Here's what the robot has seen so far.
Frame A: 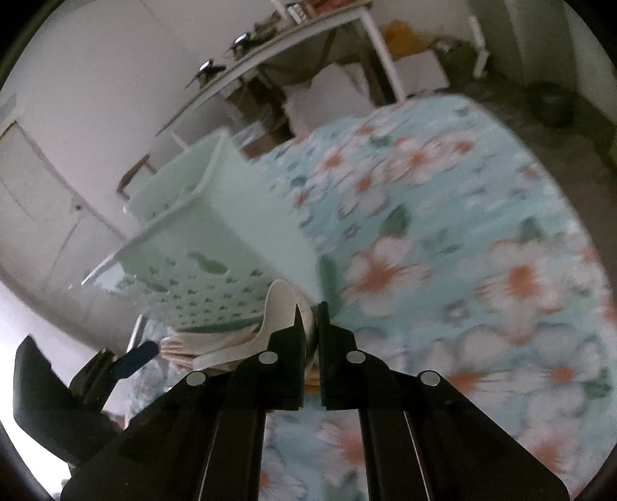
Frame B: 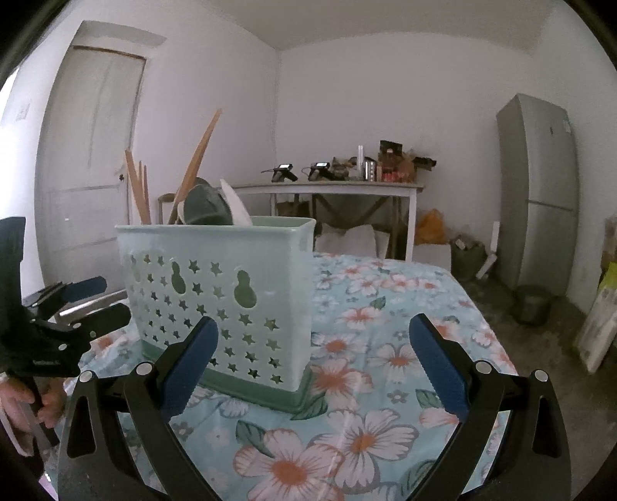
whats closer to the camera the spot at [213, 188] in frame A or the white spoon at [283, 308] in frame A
the spot at [213, 188] in frame A
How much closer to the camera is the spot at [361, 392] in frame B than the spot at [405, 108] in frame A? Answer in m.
0.076 m
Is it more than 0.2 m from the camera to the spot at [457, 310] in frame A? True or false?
false
